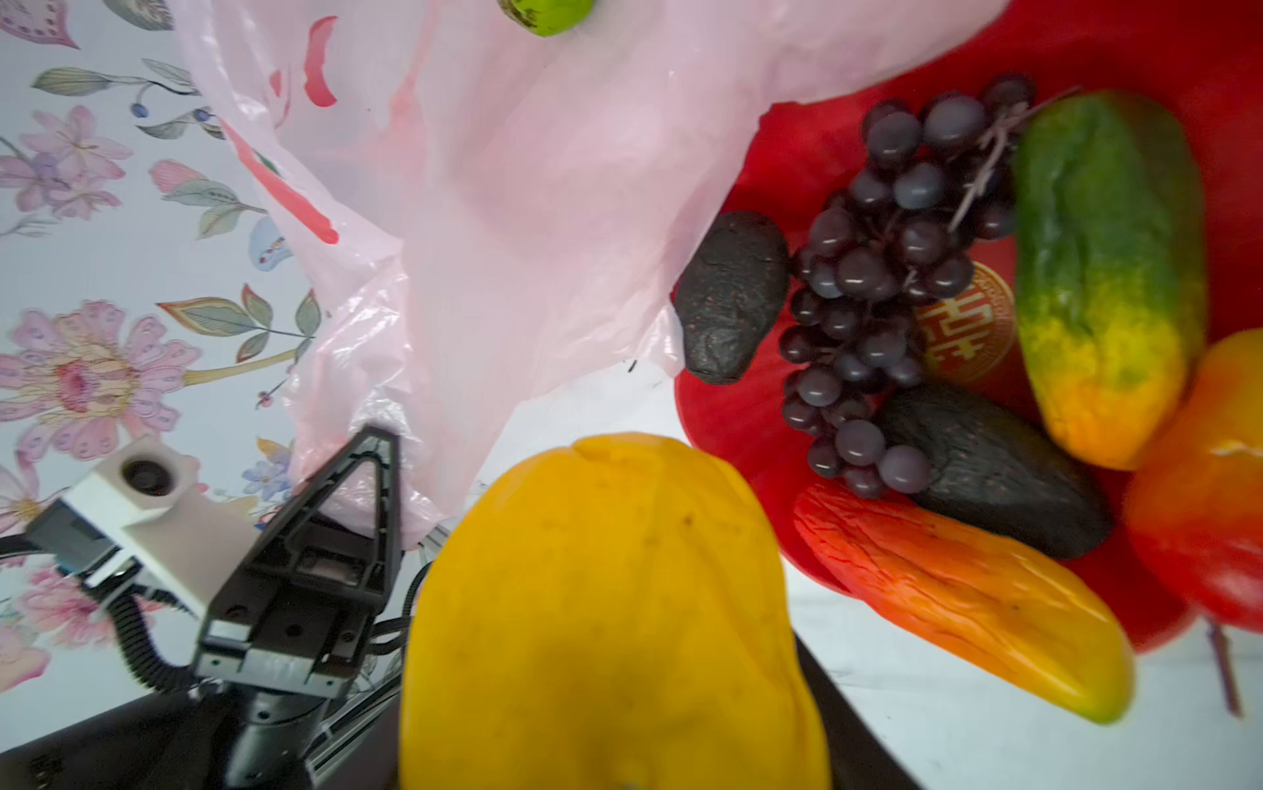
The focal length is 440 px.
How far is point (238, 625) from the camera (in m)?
0.189
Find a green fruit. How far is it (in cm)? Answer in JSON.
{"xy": [1112, 245], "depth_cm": 14.1}
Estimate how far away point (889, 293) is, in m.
0.183
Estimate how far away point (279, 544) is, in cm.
20.4
